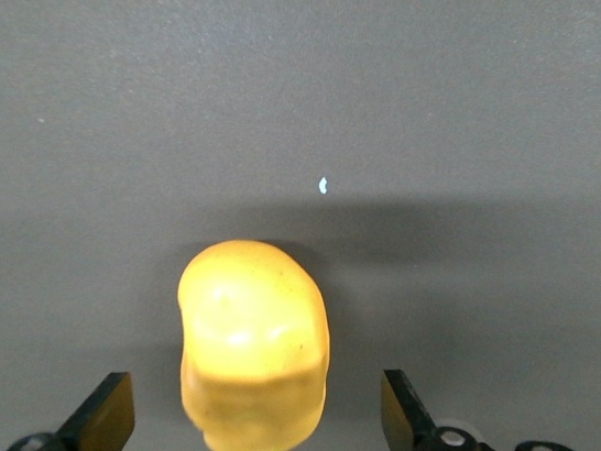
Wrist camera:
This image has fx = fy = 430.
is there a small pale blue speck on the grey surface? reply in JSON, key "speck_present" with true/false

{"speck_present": true}

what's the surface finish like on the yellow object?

It's smooth and shiny, with bright glare spots and a slightly lumpy outline.

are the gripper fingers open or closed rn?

open, spread apart

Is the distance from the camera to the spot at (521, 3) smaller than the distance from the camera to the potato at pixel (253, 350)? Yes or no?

No

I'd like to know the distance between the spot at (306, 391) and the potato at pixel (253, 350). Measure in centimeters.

Going straight from the spot at (306, 391) to the potato at pixel (253, 350) covers 2.7 cm.

